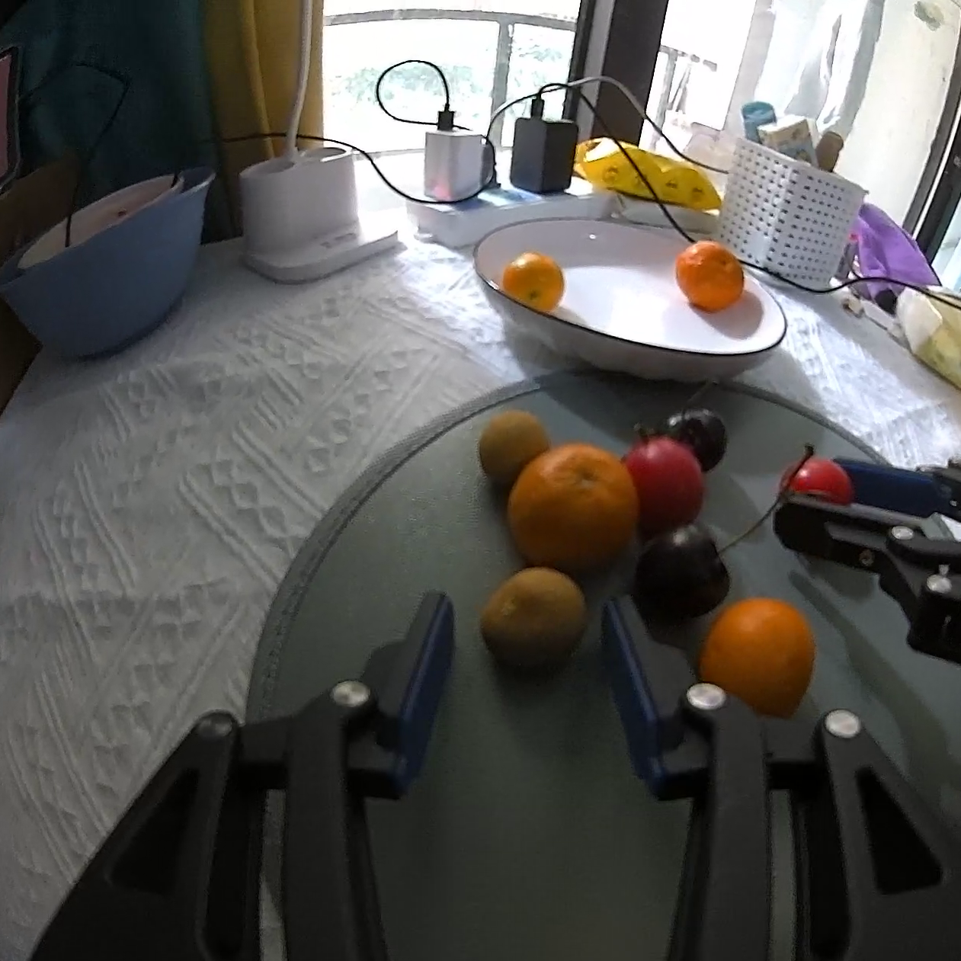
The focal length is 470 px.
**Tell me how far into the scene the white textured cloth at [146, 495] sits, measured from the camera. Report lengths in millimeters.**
140mm.

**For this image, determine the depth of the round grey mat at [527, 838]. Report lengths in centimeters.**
9.3cm.

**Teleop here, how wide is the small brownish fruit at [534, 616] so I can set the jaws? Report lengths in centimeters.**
2.8cm.

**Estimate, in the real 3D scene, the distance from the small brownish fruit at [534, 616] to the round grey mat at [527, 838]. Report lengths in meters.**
0.059m.

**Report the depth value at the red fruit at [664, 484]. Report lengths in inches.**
5.5in.

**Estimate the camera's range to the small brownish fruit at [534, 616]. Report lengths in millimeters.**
111mm.

